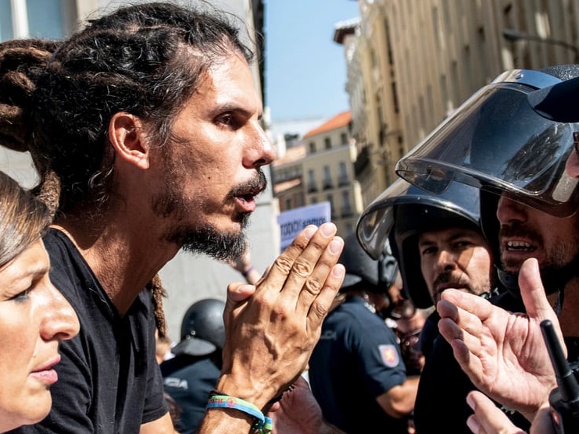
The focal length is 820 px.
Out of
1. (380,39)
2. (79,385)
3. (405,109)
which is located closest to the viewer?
(79,385)

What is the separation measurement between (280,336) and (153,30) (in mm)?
1087

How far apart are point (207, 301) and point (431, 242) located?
2846 millimetres

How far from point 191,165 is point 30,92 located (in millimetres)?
624

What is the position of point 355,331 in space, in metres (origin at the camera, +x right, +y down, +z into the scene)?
(0.36, 0.62, 4.48)

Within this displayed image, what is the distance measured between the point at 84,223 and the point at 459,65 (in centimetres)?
2468

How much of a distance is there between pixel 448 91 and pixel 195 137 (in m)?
26.7

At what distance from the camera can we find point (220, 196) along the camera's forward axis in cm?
258

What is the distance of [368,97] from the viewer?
56.8 meters

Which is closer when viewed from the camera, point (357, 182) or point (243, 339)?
point (243, 339)

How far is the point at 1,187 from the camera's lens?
6.12 feet

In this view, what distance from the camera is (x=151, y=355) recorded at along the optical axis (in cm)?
265

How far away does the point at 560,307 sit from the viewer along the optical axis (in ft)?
8.63

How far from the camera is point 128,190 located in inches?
102

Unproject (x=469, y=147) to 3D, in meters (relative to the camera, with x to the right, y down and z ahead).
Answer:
(0.60, -0.23, 2.76)

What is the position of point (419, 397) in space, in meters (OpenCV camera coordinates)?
(0.45, 0.62, 2.86)

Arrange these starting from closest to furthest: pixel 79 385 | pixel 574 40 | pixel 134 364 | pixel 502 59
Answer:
pixel 79 385 → pixel 134 364 → pixel 574 40 → pixel 502 59

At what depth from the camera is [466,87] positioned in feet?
83.5

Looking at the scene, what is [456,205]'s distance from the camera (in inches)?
138

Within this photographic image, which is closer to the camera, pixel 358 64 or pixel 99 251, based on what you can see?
pixel 99 251

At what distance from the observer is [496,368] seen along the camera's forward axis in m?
2.03

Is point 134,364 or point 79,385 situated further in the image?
point 134,364

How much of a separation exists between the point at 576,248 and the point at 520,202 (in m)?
0.23
